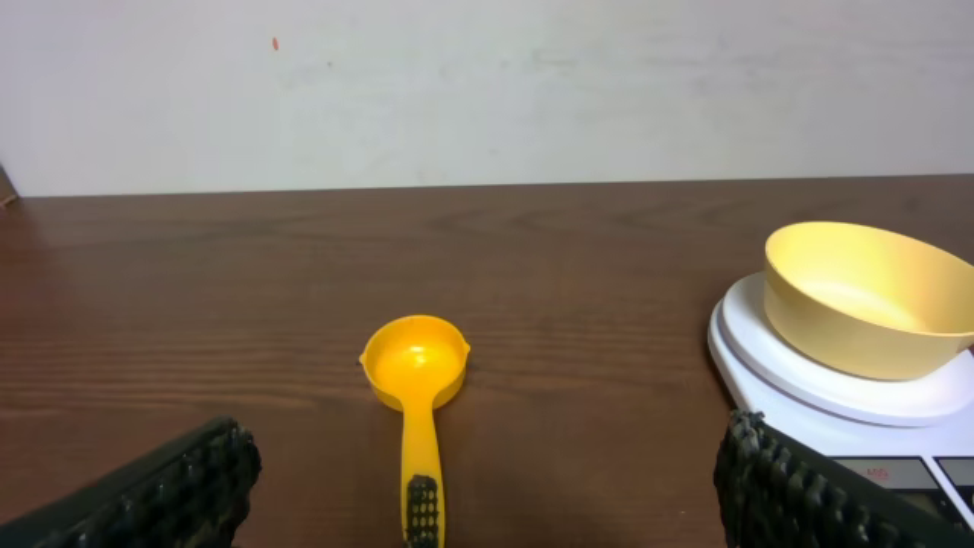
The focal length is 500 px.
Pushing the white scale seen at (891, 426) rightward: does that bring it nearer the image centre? no
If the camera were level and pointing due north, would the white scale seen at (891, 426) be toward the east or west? east
